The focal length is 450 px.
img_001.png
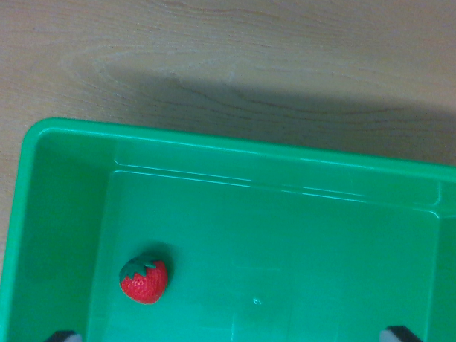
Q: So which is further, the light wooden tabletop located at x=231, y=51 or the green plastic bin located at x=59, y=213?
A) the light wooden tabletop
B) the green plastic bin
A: A) the light wooden tabletop
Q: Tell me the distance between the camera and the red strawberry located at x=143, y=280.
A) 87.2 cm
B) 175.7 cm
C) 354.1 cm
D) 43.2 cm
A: D) 43.2 cm
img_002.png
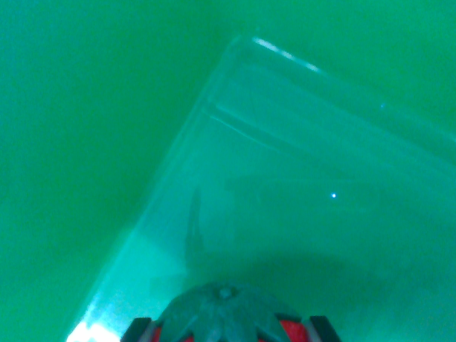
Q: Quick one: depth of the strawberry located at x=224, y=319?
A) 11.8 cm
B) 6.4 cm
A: A) 11.8 cm
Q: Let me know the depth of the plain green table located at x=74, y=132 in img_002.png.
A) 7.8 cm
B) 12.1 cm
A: B) 12.1 cm
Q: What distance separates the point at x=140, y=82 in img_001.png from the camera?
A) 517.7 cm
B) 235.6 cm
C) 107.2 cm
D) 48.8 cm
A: D) 48.8 cm
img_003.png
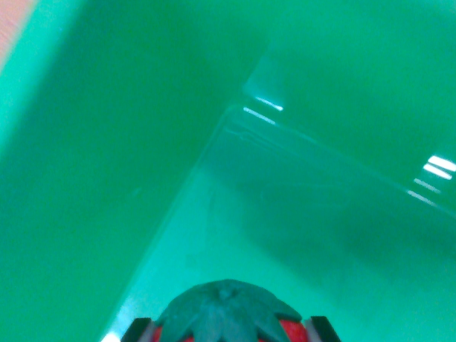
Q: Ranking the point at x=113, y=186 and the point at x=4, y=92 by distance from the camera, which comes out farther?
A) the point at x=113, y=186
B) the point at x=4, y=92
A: A) the point at x=113, y=186
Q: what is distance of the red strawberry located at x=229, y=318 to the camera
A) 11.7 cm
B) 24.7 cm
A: A) 11.7 cm
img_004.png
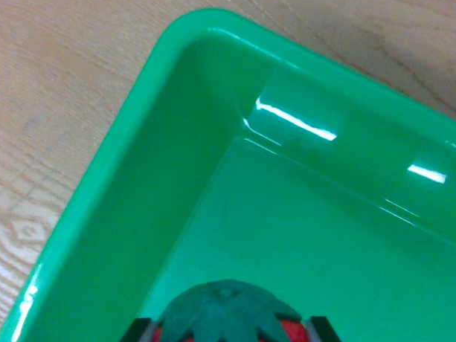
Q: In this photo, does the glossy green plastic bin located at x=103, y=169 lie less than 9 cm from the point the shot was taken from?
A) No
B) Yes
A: A) No
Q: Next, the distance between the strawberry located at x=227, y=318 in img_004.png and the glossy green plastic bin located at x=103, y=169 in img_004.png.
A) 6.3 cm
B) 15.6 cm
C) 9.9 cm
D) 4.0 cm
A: C) 9.9 cm
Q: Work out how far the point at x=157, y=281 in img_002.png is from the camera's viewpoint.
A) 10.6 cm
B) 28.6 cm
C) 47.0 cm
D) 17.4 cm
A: D) 17.4 cm
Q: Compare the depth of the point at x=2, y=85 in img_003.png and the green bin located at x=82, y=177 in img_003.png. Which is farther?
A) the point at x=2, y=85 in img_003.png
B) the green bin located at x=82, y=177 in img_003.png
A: B) the green bin located at x=82, y=177 in img_003.png
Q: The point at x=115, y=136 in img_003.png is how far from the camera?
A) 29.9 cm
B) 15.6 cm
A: B) 15.6 cm
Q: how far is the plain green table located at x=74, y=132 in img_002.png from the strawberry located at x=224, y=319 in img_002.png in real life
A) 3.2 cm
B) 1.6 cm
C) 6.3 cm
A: C) 6.3 cm
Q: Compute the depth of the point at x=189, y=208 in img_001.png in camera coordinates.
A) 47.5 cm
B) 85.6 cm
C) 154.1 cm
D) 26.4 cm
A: A) 47.5 cm
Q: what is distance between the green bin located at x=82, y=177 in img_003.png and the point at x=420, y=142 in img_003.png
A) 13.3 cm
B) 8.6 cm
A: A) 13.3 cm
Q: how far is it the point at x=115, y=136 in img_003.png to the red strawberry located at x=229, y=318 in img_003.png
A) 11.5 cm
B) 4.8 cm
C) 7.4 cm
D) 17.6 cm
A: C) 7.4 cm
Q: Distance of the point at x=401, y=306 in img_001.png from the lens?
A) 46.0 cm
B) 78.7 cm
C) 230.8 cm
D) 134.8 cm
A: A) 46.0 cm
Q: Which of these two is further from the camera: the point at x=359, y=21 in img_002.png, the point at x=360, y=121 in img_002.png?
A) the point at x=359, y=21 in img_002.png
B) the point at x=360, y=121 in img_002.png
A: B) the point at x=360, y=121 in img_002.png
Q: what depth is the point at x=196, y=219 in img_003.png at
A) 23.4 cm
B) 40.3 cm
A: A) 23.4 cm
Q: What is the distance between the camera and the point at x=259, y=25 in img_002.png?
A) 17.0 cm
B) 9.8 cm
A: A) 17.0 cm
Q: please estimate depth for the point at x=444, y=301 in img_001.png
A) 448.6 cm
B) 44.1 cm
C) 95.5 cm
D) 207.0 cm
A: B) 44.1 cm
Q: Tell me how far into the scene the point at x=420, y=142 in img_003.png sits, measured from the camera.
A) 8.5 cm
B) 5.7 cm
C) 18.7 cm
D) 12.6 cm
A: C) 18.7 cm
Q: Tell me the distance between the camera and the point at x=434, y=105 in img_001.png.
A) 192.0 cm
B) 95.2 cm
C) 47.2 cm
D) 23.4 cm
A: C) 47.2 cm
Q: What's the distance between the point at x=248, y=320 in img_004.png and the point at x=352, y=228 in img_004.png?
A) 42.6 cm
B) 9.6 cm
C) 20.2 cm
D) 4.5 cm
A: C) 20.2 cm
